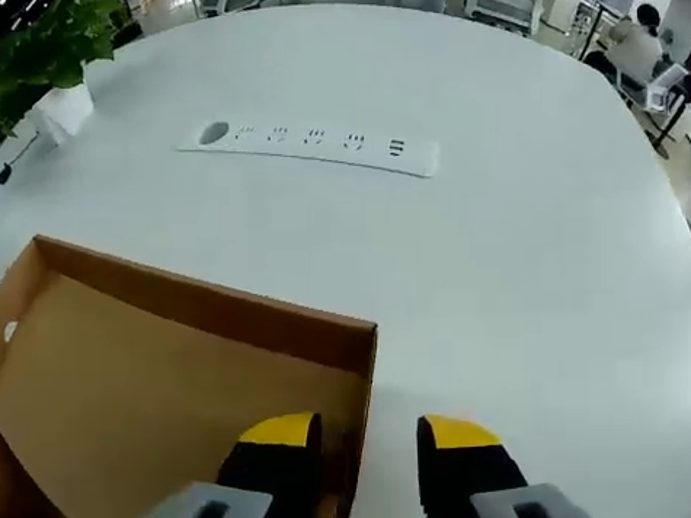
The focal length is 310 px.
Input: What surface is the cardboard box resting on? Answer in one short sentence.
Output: It is resting on a smooth white table with a curved edge.
Input: Where along the depth axis is the spot at column 394, row 230, counting from the camera? No need to be exact. Answer in a sentence.
Output: Its depth is about 25 centimetres.
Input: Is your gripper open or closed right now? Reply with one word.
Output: Open
Input: what is distance of the round white table near column 525, row 259 to the camera
No need to be exact. Tell me briefly.
Output: Depth: 23 centimetres.
Input: Let me know the depth of the white power strip near column 313, row 146. No need to be exact. Tell me briefly.
Output: 30 centimetres, roughly.
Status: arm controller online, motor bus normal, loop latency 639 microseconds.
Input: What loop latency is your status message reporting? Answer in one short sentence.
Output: The reported loop latency is 639 microseconds.
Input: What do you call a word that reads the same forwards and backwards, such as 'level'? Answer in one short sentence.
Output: A word like that is called a palindrome.
Input: What's the depth to the spot at column 419, row 395? No need to be exact. Tell me briefly.
Output: 18 centimetres from the camera.
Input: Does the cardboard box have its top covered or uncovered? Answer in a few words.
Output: Uncovered, with no lid on
